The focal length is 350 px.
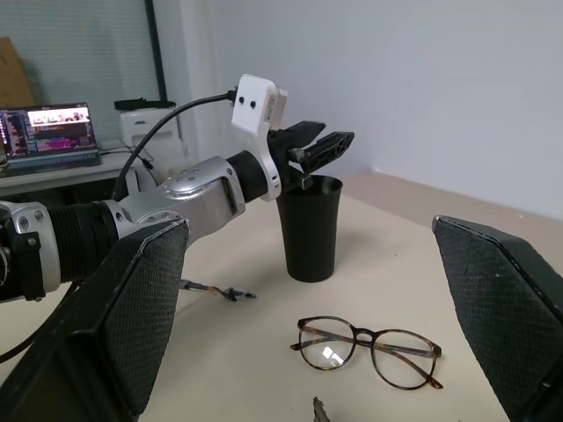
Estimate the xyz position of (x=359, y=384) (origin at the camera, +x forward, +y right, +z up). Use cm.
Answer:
(28.6, 6.7, -14.3)

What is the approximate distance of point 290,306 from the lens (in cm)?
39.2

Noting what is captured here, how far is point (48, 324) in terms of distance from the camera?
5.6cm

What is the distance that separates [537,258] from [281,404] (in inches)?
9.97

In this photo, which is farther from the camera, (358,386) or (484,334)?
(358,386)

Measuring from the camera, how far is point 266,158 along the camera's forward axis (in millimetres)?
326

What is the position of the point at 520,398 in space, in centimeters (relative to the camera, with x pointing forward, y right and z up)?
(6.6, 4.6, -3.6)

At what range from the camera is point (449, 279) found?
9.4cm

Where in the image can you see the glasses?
(371, 345)

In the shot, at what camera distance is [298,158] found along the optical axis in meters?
0.341

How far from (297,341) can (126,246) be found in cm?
29.4

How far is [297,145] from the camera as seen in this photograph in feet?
1.177

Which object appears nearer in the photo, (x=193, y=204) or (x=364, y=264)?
(x=193, y=204)

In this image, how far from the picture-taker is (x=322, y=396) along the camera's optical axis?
0.278m

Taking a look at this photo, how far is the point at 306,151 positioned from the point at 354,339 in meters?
0.188

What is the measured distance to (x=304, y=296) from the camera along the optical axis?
40.7 centimetres

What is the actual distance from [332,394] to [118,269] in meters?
0.263

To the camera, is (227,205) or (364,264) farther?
(364,264)
